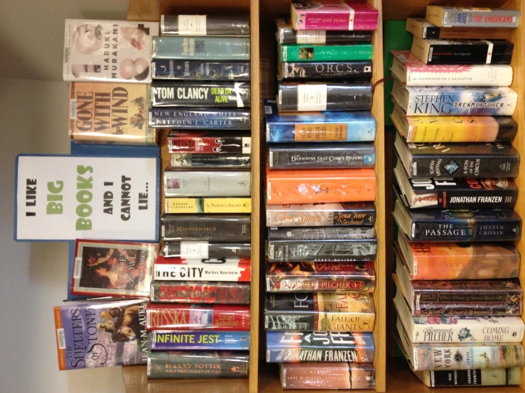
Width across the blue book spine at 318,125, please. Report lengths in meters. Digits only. 0.06
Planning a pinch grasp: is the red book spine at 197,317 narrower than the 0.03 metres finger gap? No
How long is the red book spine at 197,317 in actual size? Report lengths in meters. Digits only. 0.24
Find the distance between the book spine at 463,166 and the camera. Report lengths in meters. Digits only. 1.67
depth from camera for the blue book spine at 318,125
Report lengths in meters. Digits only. 1.66
